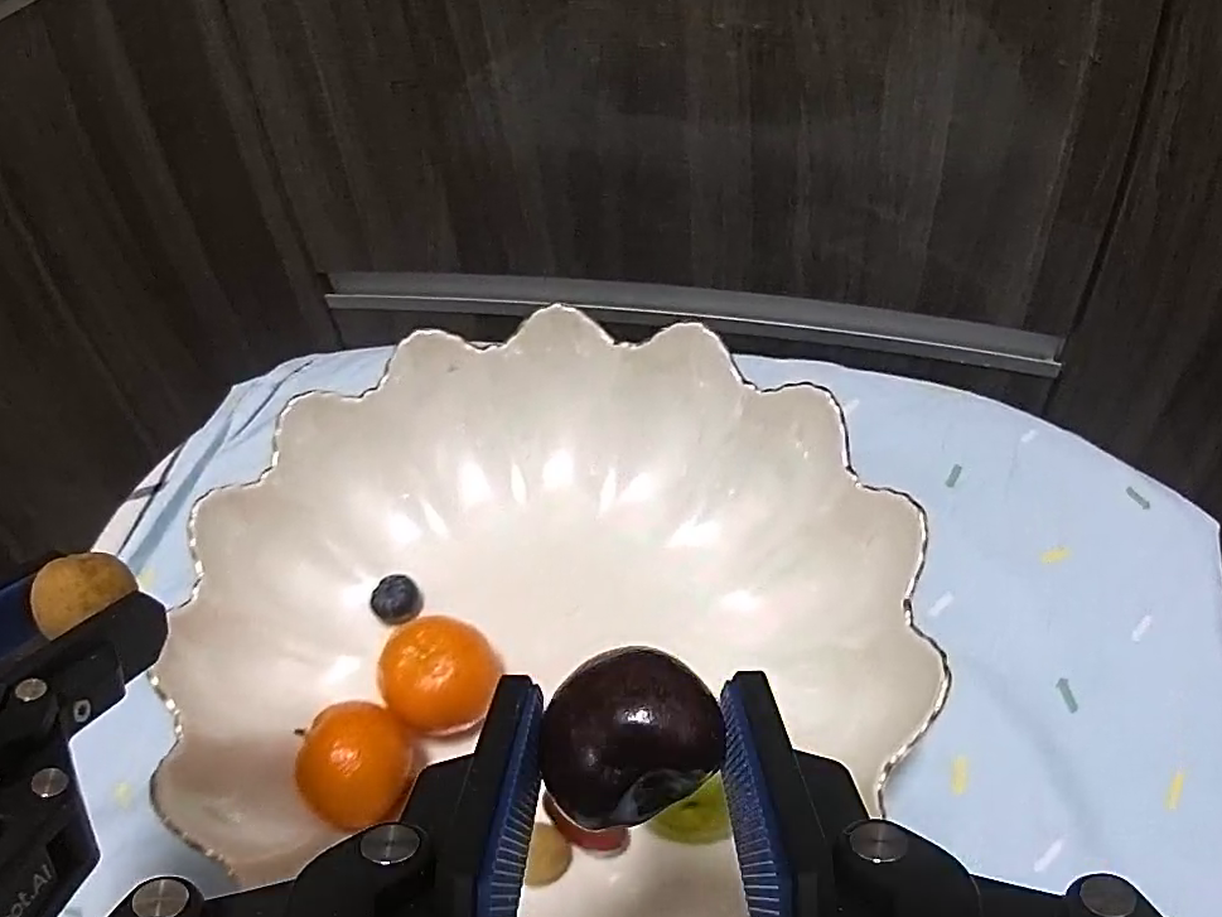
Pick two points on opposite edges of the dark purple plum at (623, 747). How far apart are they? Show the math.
Real size: about 2.5 cm
Edge pixels: (568, 677), (671, 807)
Apparent size = sqrt((671 - 568)^2 + (807 - 677)^2) = 166 px
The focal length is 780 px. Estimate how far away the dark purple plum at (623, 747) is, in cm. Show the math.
Depth = focal length * real size / apparent size = 780 * 2.5 / 166 = 11.7 cm
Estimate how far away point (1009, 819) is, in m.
0.248
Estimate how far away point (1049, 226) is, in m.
0.420
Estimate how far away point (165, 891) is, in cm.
6.5
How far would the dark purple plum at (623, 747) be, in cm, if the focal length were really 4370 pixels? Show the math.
Depth = focal length * real size / apparent size = 4370 * 2.5 / 166 = 65.8 cm
